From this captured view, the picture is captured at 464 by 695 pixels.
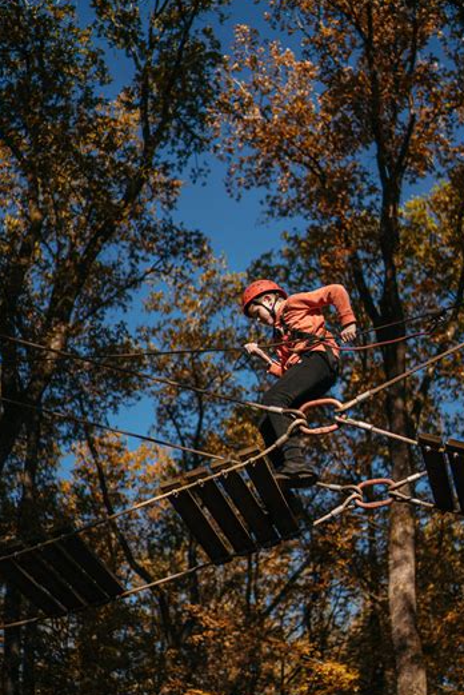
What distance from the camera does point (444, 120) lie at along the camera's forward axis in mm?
14913

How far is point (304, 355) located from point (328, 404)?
0.37 meters

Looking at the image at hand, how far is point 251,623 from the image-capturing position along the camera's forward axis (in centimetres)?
1659

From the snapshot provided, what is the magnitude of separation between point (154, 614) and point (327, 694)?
607 cm

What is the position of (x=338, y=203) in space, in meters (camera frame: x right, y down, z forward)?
(1.75, -2.38, 14.60)

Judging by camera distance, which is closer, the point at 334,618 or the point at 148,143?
the point at 148,143

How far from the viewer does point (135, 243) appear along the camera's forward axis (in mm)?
14545

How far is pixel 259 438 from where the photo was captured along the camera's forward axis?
1791cm

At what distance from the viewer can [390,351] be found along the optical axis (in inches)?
510

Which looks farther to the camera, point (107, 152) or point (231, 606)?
point (231, 606)

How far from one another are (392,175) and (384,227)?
1.05 metres

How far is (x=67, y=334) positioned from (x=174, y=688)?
6965 mm

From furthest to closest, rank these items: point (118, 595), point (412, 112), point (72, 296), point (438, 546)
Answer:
1. point (438, 546)
2. point (412, 112)
3. point (72, 296)
4. point (118, 595)

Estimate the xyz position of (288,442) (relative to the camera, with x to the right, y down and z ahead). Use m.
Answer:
(0.35, 0.58, 5.34)

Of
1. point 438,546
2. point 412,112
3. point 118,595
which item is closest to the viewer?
point 118,595

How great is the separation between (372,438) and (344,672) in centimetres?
489

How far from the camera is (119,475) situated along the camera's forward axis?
20.1m

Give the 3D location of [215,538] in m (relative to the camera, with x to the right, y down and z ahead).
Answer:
(-0.10, 1.14, 5.21)

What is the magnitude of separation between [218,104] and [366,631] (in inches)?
436

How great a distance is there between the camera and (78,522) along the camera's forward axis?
18.2 meters

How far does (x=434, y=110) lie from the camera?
14.8 meters

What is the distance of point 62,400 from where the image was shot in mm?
14131

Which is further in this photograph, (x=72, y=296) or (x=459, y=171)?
(x=459, y=171)
